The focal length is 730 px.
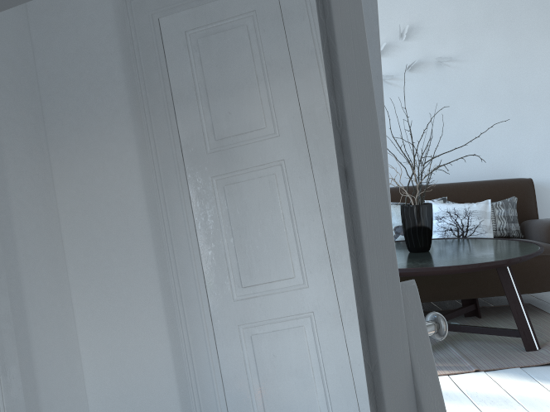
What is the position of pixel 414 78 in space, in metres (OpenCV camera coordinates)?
(1.02, -0.94, 5.33)

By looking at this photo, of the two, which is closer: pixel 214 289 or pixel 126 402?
pixel 126 402

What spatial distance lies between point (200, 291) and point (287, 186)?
4.8 inches

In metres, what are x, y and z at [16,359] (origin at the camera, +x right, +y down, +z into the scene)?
(-0.17, 0.10, 0.48)

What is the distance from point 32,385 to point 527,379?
312 centimetres

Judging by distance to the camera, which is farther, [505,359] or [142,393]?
[505,359]

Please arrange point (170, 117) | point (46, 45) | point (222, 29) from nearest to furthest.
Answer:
point (46, 45) < point (170, 117) < point (222, 29)

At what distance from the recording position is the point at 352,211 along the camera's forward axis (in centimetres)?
66

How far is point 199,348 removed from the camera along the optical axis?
56 cm

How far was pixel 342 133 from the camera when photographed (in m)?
0.66

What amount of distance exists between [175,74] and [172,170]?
2.9 inches

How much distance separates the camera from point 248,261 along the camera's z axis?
59cm

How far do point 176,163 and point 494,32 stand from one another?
521cm

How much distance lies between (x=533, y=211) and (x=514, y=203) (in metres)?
0.22

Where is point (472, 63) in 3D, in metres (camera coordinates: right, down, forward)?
(1.46, -1.05, 5.34)

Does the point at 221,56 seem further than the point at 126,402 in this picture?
Yes

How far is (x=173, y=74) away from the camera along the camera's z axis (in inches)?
22.4

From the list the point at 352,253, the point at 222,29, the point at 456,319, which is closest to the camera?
the point at 222,29

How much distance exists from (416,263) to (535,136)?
7.45ft

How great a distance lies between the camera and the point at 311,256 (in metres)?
0.63

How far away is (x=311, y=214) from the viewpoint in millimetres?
636

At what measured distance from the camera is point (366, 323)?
2.16 ft

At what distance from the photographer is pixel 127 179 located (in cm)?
54
